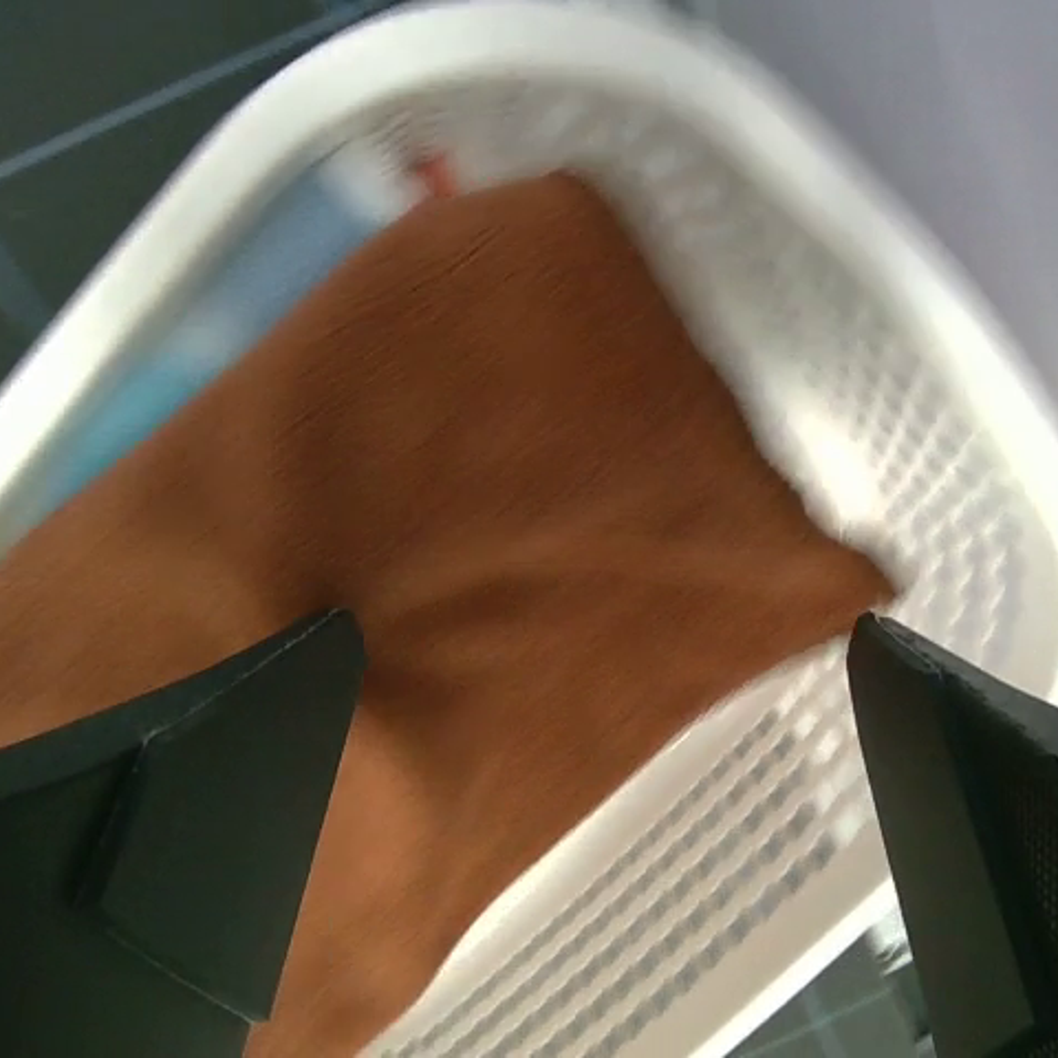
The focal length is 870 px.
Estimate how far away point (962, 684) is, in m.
0.11
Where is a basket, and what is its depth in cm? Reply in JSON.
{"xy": [730, 871], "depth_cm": 27.8}
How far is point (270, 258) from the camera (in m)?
0.15
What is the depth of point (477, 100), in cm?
15.6
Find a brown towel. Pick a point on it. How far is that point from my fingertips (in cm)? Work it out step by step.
Where the fingertips would meet: at (597, 632), depth ≈ 14.9 cm
Brown towel: at (486, 450), depth ≈ 16.3 cm
Ahead = object depth - fingertip depth = 16.3 - 14.9 = 1.4 cm
Right of the fingertips ≈ -2.1 cm
Down from the fingertips ≈ -3.3 cm
Distance = sqrt(ahead^2 + right^2 + down^2) = sqrt(1.4^2 + (-2.1)^2 + (-3.3)^2) = 4.2 cm
